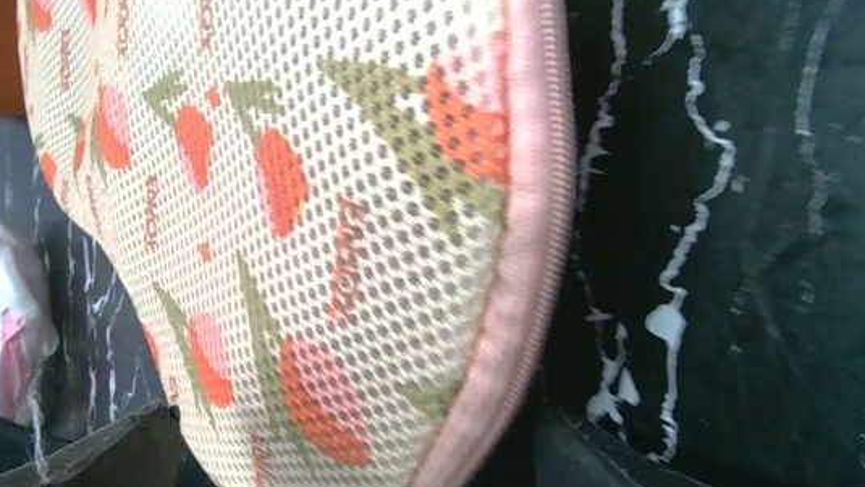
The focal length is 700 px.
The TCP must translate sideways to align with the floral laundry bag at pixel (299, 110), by 9 millimetres to the left.
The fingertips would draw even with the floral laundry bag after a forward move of 36 millimetres.
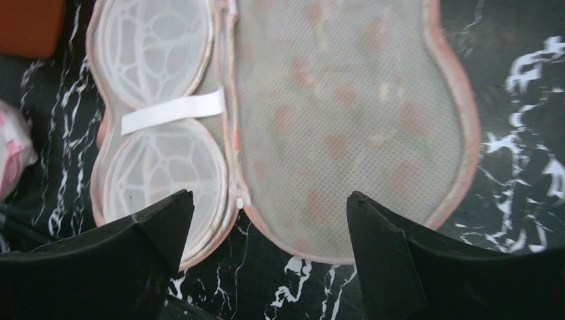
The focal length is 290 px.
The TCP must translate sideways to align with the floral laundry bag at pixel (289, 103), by 15 millimetres to the right.
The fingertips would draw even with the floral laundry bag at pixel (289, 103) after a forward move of 127 millimetres.
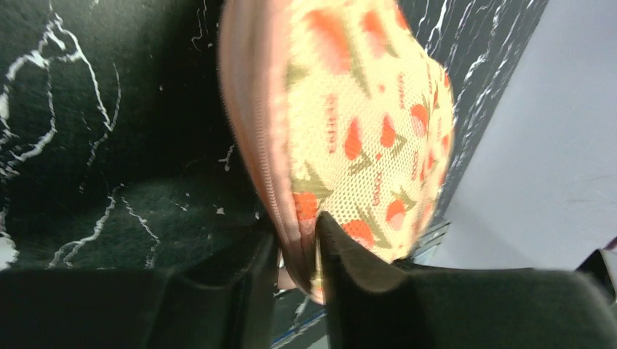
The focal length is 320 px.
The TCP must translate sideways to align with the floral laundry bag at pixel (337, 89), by 18 millimetres to the right.
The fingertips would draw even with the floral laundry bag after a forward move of 42 millimetres.
